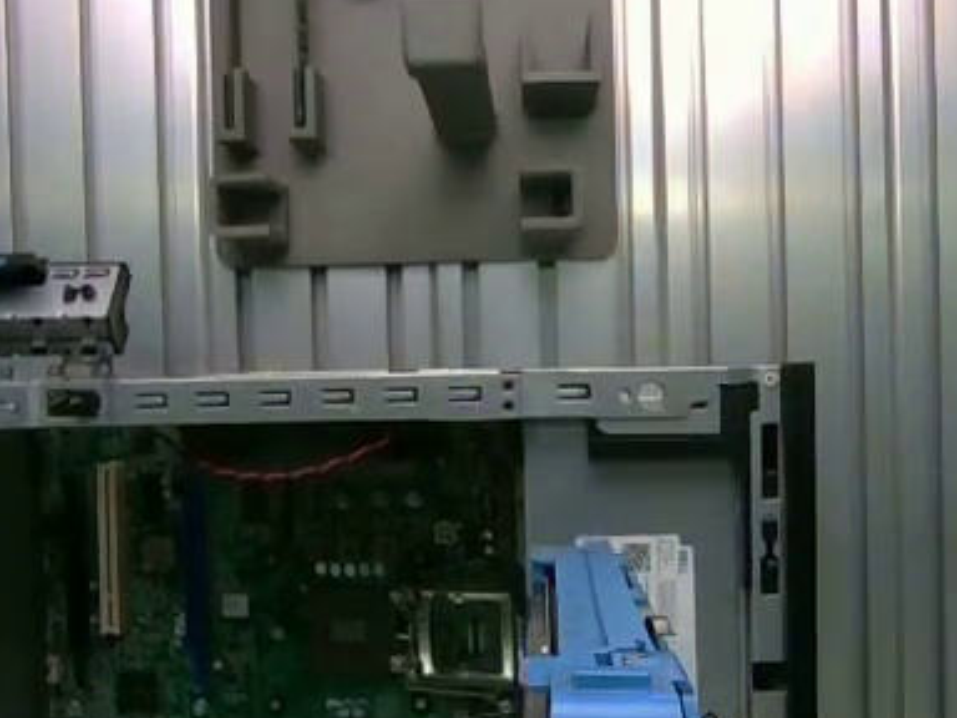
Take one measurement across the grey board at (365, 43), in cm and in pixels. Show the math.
Actual span ≈ 20.3 cm
Opposite edges: (213, 48), (611, 37)
Span in pixels = √((611 - 213)² + (48 - 37)²) = 398 px
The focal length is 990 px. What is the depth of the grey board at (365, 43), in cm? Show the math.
Depth = focal length × actual span / span in pixels = 990 × 20.3 / 398 = 50.5 cm
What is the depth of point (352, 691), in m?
0.50
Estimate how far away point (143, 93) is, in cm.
51.5
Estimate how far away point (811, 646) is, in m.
0.34
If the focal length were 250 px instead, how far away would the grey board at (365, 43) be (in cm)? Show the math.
Depth = focal length × actual span / span in pixels = 250 × 20.3 / 398 = 12.8 cm
